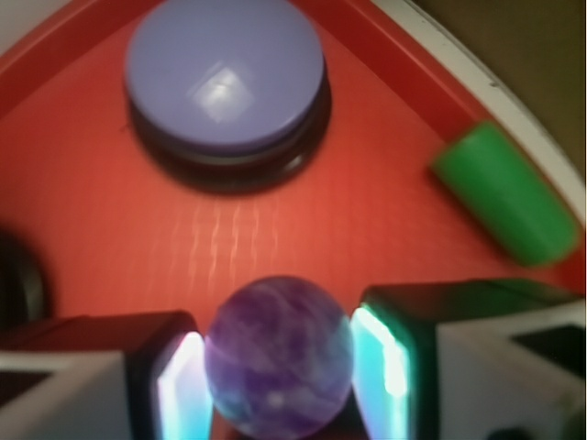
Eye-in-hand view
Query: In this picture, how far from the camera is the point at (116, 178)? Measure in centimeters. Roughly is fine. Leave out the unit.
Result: 13
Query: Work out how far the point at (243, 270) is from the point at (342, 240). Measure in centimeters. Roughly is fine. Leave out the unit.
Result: 5
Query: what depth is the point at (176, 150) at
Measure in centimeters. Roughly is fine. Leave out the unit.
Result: 11
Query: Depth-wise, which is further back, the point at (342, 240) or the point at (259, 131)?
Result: point at (342, 240)
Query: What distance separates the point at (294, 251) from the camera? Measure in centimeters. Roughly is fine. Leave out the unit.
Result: 13
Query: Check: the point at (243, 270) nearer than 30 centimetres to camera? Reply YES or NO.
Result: YES.
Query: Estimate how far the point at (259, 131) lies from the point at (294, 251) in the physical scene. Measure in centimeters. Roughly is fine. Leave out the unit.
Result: 5
